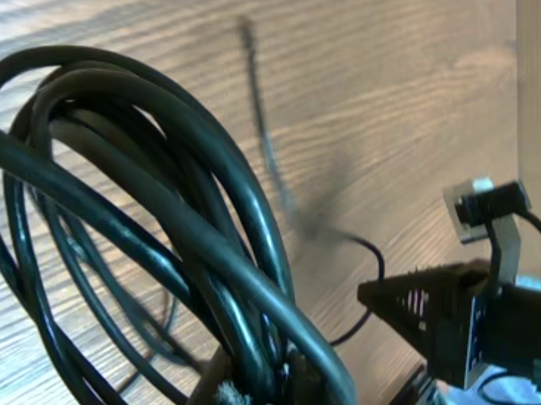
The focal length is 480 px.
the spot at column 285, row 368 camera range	9 cm
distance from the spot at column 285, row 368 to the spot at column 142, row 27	26 cm
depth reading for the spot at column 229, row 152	8 cm
